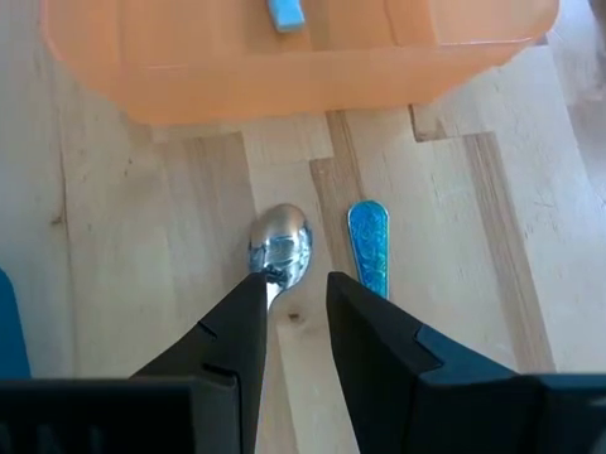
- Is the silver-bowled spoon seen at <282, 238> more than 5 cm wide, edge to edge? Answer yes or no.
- No
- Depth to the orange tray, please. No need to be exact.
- 14 cm
